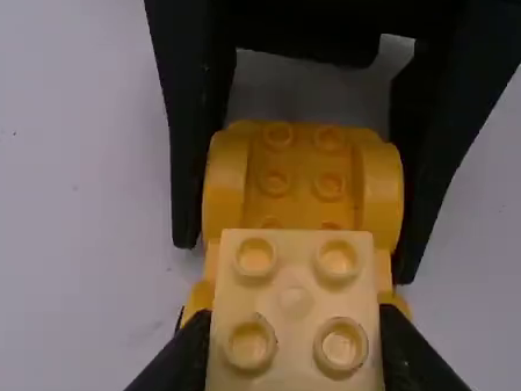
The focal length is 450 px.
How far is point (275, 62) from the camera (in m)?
0.187
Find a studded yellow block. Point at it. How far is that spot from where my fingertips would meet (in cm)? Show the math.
Where the fingertips would meet: pixel (296, 332), depth ≈ 9.5 cm
Studded yellow block: pixel (296, 361), depth ≈ 8.0 cm
Forward = object depth - fingertip depth = 8.0 - 9.5 = -1.5 cm
Right of the fingertips ≈ 0.0 cm
Down from the fingertips ≈ 0.0 cm
Straight-line distance = √(forward² + right² + down²) = √((-1.5)² + 0.0² + 0.0²) = 1.5 cm
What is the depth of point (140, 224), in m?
0.147
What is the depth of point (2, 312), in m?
0.130
